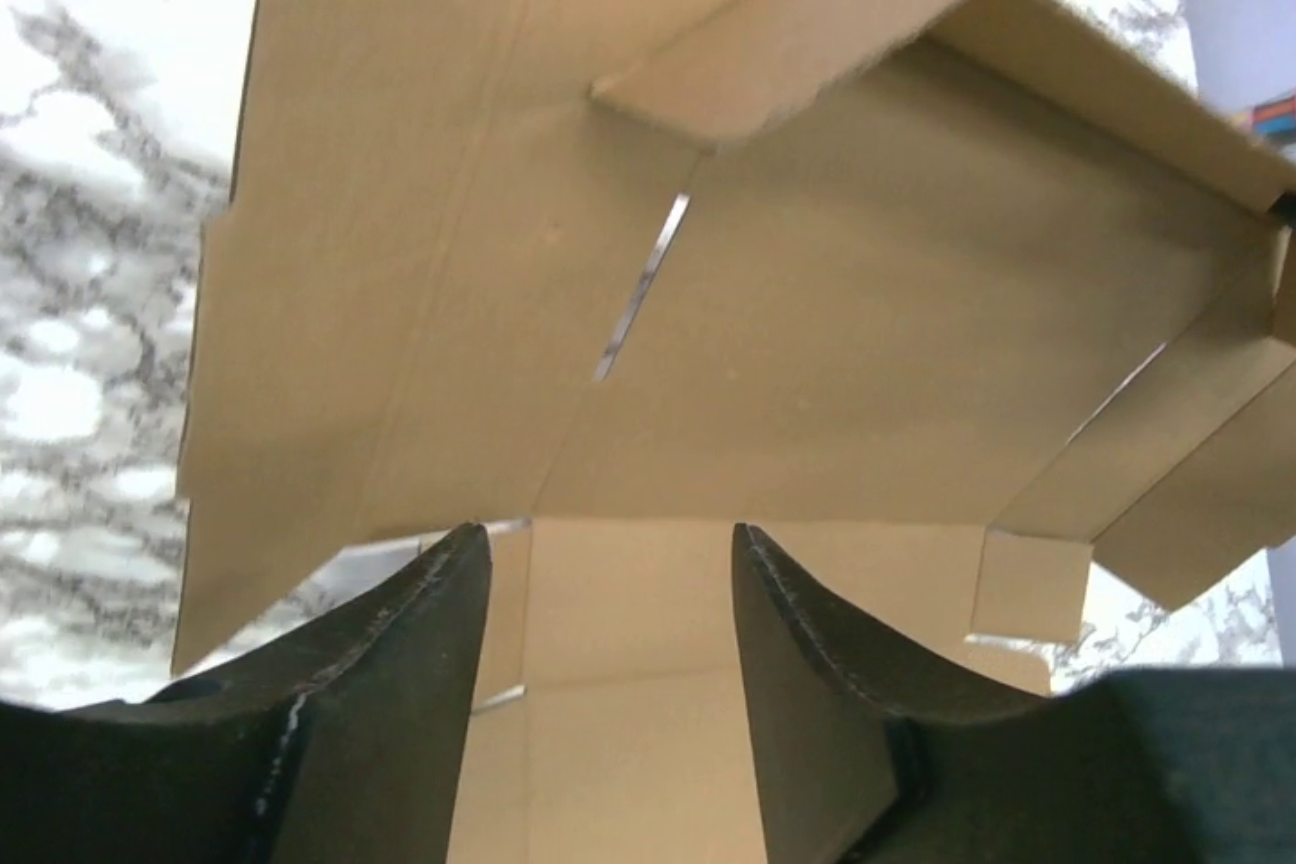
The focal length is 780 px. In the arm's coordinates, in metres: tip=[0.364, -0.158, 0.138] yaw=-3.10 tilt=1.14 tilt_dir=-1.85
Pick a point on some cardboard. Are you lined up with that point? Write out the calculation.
Cardboard: at (975, 233)
Going straight down, the gripper lands at: (402, 556)
Error right in the picture ≈ 0.141 m
Error up in the picture ≈ 0.100 m
Picture right, in the arm's axes = (cos(yaw), sin(yaw)) = (cos(-3.10), sin(-3.10)) = (-0.999, -0.042)
Picture up, in the arm's axes = (-sin(yaw), cos(yaw)) = (0.042, -0.999)
Move = error right × picture right + error up × picture up = 0.141 × (-0.999, -0.042) + 0.100 × (0.042, -0.999) = (-0.137, -0.106) m
New position = tip + move = (0.364, -0.158) + (-0.137, -0.106) = (0.227, -0.264) m
Length of the move = √((-0.137)² + (-0.106)²) = 0.173 m
Lined up (within 0.02 m)? 0.173 ≥ 0.02, so no
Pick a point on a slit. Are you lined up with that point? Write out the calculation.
Slit: at (685, 199)
Going straight down, the gripper lands at: (402, 556)
Error right in the picture ≈ 0.035 m
Error up in the picture ≈ 0.088 m
Picture right, in the arm's axes = (cos(yaw), sin(yaw)) = (cos(-3.10), sin(-3.10)) = (-0.999, -0.042)
Picture up, in the arm's axes = (-sin(yaw), cos(yaw)) = (0.042, -0.999)
Move = error right × picture right + error up × picture up = 0.035 × (-0.999, -0.042) + 0.088 × (0.042, -0.999) = (-0.031, -0.089) m
New position = tip + move = (0.364, -0.158) + (-0.031, -0.089) = (0.333, -0.247) m
Length of the move = √((-0.031)² + (-0.089)²) = 0.094 m
Lined up (within 0.02 m)? 0.094 ≥ 0.02, so no
